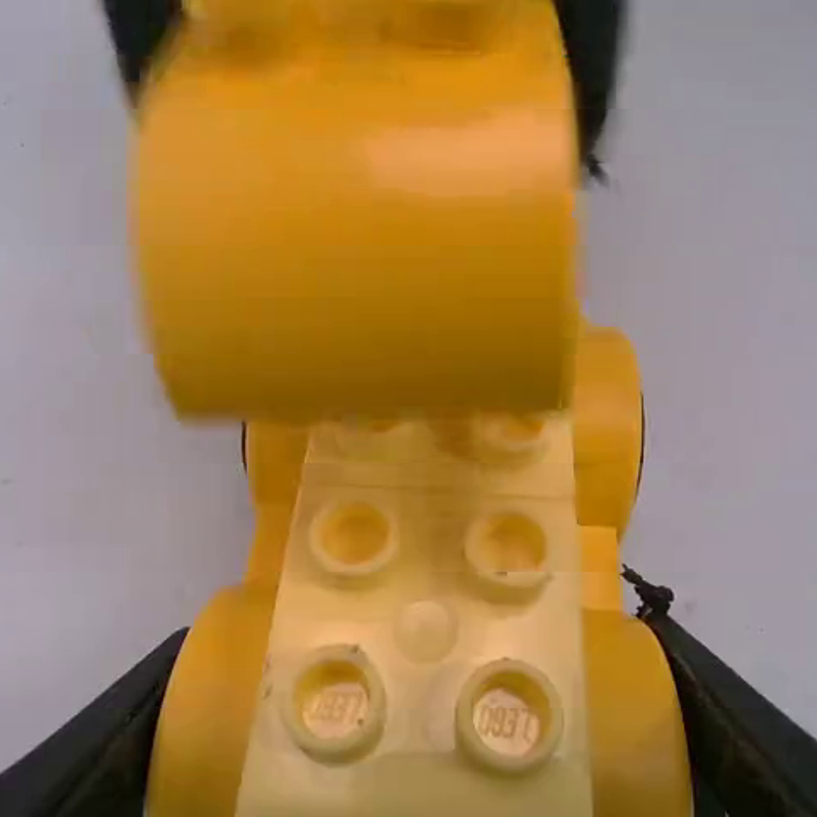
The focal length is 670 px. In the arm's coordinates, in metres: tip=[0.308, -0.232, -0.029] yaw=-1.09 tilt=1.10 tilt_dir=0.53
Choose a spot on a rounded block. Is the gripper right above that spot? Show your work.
Rounded block: pixel (365, 239)
Where the gripper would land: (416, 656)
Gap right in the picture ≈ 0.003 m
Gap up in the picture ≈ 0.008 m
Picture right, in the arm's axes = (cos(yaw), sin(yaw)) = (cos(-1.09), sin(-1.09)) = (0.462, -0.887)
Picture up, in the arm's axes = (-sin(yaw), cos(yaw)) = (0.887, 0.462)
Move = gap right * picture right + gap up * picture up = 0.003 * (0.462, -0.887) + 0.008 * (0.887, 0.462) = (0.008, 0.001) m
New position = tip + move = (0.308, -0.232) + (0.008, 0.001) = (0.316, -0.231) m
Distance to move = sqrt(0.008^2 + 0.001^2) = 0.008 m
Lined up (within 0.02 m)? 0.008 < 0.02, so yes
